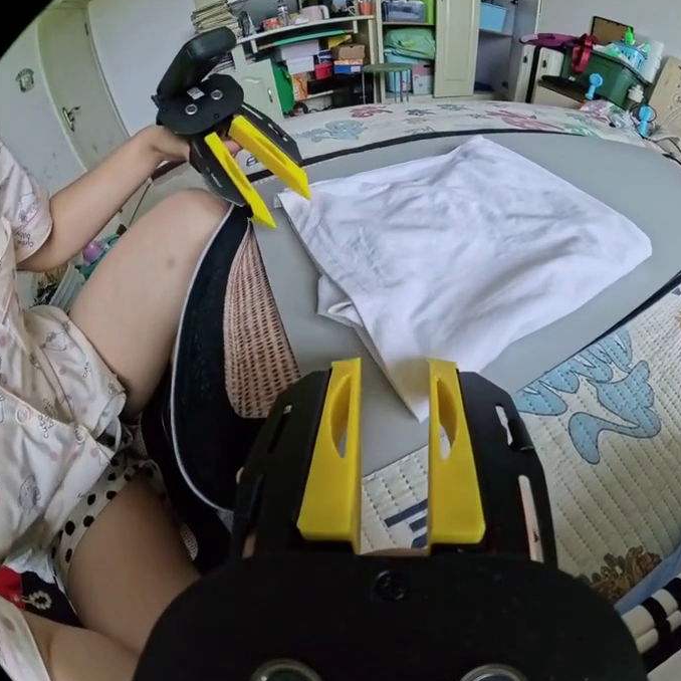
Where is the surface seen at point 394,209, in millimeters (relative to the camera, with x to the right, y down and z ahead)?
(59, -157, 319)

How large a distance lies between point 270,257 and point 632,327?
0.404 meters

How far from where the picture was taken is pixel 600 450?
151 millimetres

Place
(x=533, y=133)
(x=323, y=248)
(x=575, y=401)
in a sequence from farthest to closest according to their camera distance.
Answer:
1. (x=533, y=133)
2. (x=323, y=248)
3. (x=575, y=401)

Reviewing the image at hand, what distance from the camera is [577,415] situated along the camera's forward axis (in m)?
0.171

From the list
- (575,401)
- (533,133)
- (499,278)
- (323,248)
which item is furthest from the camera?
(533,133)

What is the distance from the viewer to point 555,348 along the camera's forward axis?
0.194m

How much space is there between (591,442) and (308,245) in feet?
1.090

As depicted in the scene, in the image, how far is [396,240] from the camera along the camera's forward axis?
11.24 inches

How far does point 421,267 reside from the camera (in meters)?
0.259

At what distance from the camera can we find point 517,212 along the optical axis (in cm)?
28.0

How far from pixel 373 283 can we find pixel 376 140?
0.439 metres

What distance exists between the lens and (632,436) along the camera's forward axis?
0.147m

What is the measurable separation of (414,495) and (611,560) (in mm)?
170

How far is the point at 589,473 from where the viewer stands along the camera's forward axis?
0.479ft

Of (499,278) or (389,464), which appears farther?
(499,278)

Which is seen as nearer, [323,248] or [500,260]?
[500,260]

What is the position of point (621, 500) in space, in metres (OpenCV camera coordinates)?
(0.212, 0.122, 0.125)

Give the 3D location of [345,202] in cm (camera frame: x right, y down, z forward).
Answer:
(0.1, -17.5, 34.6)

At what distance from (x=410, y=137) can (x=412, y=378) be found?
535 mm

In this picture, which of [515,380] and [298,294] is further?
[298,294]

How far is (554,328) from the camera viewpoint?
201 millimetres

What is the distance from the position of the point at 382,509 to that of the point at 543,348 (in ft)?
0.599
